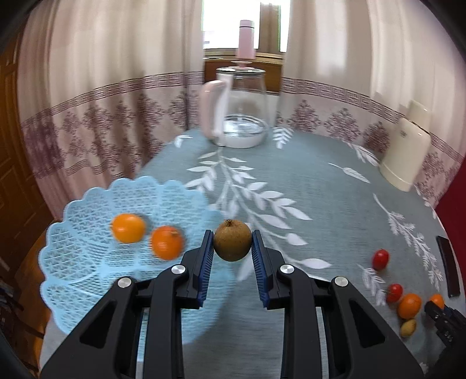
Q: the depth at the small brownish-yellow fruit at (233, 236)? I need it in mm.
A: Close to 109 mm.
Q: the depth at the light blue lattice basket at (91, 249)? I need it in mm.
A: Close to 165 mm.
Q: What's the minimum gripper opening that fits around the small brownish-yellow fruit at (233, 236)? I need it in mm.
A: Looks like 25 mm.
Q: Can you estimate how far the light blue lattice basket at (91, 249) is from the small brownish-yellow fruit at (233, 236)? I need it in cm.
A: About 19.1 cm apart.
